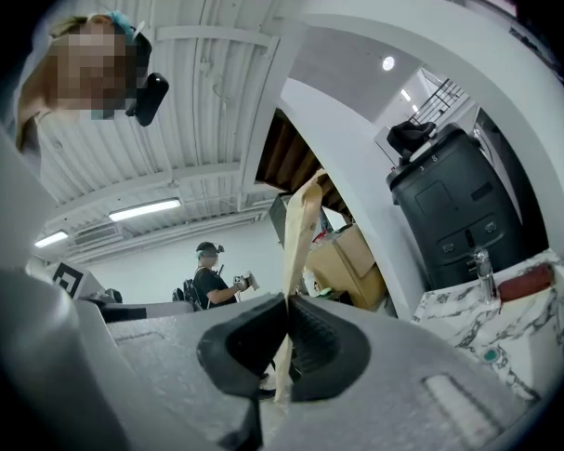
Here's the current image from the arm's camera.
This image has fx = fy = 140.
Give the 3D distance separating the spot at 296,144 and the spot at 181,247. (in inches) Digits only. 118.8
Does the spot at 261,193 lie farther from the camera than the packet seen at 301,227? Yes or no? Yes
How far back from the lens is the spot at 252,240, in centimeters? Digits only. 331.7
